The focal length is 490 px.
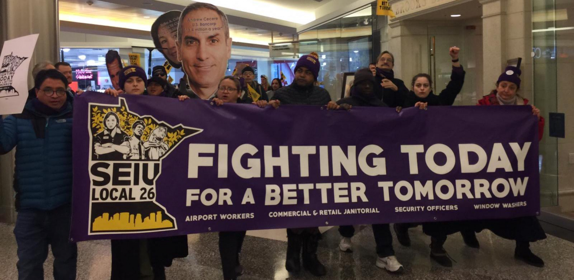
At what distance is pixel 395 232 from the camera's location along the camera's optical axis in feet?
16.2

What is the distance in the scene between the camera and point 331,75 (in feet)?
38.2

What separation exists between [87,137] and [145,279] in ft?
3.61

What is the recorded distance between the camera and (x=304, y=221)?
138 inches

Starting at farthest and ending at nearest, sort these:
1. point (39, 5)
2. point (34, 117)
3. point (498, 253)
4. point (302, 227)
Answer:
point (39, 5)
point (498, 253)
point (302, 227)
point (34, 117)

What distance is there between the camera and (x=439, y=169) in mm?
3727

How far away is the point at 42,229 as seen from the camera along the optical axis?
2934 millimetres

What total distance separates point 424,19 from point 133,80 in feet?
19.9

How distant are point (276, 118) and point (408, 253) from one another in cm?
176

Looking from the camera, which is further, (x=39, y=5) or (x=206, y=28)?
(x=39, y=5)

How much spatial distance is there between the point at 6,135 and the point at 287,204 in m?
1.80

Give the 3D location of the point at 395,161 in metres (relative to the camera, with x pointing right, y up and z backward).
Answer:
(0.81, -0.16, -3.70)

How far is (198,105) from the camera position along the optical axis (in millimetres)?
3418

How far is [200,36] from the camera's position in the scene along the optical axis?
4734mm

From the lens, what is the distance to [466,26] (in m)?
8.48

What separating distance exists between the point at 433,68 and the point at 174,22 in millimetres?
5062

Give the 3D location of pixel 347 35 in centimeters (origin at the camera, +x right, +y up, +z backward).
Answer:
(132, 230, -1087)

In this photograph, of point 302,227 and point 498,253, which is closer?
point 302,227

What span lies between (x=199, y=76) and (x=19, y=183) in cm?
221

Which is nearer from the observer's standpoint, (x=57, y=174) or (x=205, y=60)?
(x=57, y=174)

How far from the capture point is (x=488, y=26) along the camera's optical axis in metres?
6.27

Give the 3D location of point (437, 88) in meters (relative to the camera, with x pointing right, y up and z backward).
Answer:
(2.64, 0.90, -8.64)

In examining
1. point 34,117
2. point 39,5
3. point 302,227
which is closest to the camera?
point 34,117
